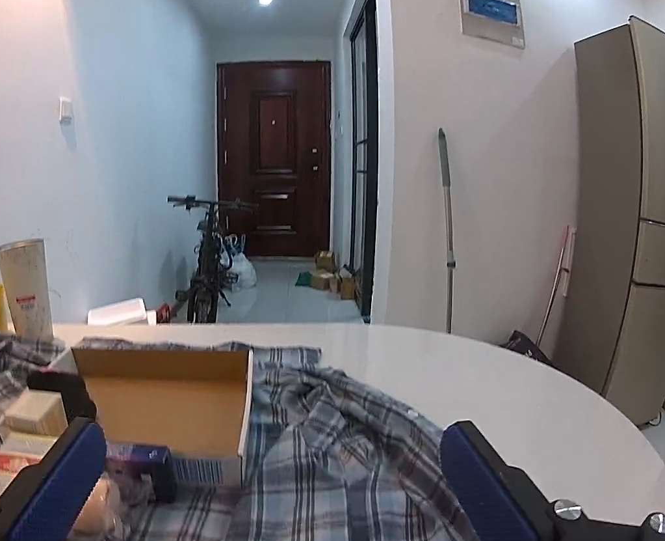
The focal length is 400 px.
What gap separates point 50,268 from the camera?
115.6 centimetres

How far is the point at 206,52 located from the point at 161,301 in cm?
253.8

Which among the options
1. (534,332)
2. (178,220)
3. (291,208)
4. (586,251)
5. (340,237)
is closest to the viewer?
(586,251)

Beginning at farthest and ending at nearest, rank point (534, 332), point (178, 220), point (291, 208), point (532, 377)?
point (291, 208) → point (178, 220) → point (534, 332) → point (532, 377)

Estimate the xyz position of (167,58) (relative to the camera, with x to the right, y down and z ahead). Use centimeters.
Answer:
(-105.4, -148.1, 228.4)

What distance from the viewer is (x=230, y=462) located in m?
0.281

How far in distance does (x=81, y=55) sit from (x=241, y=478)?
1700mm

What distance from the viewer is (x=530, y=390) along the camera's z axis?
482 mm

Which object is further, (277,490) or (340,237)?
(340,237)

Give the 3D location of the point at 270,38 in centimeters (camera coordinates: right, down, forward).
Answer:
(-56.4, -252.1, 376.0)

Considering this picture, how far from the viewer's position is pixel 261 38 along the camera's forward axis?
3741mm

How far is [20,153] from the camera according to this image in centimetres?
94.2

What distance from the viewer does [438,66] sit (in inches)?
58.70

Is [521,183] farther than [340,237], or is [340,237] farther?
[340,237]

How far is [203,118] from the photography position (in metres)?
3.409

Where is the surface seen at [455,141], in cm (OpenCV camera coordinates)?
(52.7, -54.1, 156.8)

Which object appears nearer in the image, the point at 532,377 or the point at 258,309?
the point at 532,377

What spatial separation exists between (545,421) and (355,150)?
2.964m

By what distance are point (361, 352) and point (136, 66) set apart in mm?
2071

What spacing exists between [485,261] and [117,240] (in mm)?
1732

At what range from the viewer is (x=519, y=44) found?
1477 mm

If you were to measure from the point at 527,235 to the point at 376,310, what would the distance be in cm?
80.9

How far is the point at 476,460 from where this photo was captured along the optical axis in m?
0.086
